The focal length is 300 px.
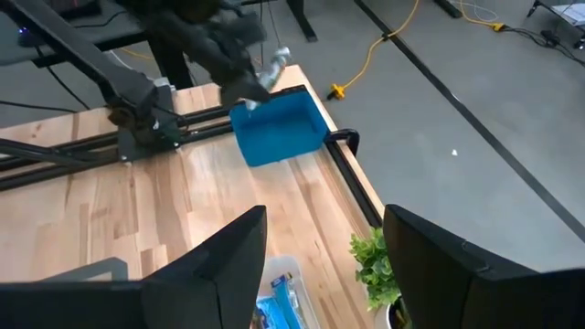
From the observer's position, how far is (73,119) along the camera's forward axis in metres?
0.710

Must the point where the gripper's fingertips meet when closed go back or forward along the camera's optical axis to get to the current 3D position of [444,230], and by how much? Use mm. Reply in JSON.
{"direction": "back", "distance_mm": 29}

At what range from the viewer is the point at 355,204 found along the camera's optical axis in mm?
588

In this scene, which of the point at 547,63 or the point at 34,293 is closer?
the point at 34,293

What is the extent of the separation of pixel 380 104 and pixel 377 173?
584 mm

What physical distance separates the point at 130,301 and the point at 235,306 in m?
0.038

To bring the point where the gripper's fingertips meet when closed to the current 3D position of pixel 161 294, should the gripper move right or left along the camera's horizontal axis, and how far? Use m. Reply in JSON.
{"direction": "left", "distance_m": 0.029}

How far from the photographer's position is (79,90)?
2.043 m

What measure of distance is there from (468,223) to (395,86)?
3.590ft

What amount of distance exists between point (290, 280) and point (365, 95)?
1.803 meters

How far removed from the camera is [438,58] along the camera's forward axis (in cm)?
234.6

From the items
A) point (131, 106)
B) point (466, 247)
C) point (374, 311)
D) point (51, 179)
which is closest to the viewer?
point (466, 247)

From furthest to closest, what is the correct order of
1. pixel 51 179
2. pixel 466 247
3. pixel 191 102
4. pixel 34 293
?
pixel 191 102 > pixel 51 179 > pixel 466 247 > pixel 34 293

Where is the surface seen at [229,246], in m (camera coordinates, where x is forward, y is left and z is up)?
(0.072, 0.016, -0.020)

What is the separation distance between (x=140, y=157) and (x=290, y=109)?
1.130ft

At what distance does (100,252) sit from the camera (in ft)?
1.713

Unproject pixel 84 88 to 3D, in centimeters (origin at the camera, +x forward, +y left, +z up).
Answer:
(205.6, 149.2, 54.2)

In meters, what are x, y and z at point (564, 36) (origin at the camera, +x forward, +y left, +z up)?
(2.528, -2.293, 1.113)

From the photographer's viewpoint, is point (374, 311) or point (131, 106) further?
point (131, 106)

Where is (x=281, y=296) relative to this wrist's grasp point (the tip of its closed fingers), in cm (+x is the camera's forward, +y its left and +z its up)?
(34.8, 3.5, -18.4)

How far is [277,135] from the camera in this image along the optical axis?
2.166 ft

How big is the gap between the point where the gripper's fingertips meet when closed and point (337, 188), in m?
0.505

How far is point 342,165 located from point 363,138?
1250 millimetres

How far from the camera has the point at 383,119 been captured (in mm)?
1932

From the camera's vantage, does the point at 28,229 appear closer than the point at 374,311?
No

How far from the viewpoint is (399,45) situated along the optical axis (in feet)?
8.059

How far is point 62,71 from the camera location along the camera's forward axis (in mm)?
2165
